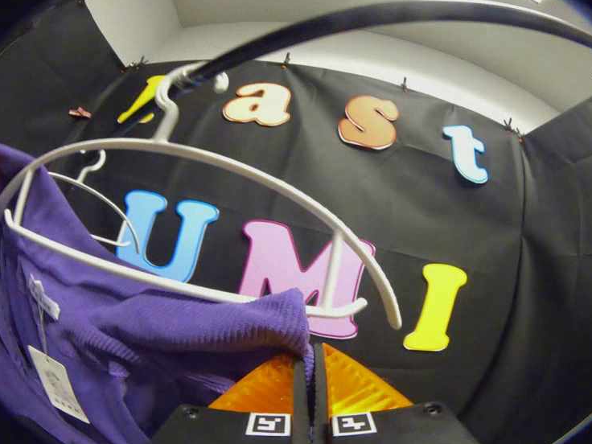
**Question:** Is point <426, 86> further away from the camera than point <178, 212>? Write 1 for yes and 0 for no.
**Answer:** 1

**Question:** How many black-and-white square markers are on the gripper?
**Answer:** There are two black-and-white square markers.

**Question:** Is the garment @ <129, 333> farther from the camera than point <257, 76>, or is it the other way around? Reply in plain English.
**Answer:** Point <257, 76> is further away.

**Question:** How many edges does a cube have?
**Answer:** A cube has twelve edges.

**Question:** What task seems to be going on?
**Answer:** Handling clothes on a hanger

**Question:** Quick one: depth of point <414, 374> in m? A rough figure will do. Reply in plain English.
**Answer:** About 0.52 metres.

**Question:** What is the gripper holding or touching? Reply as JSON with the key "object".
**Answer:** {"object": "purple garment"}

